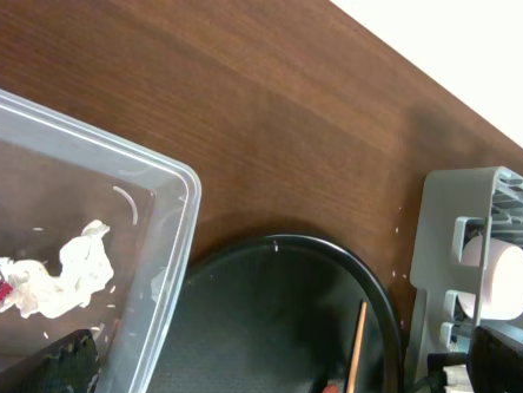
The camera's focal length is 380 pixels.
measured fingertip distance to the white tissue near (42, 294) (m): 0.271
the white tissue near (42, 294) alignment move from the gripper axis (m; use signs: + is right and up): [-0.186, -0.112]
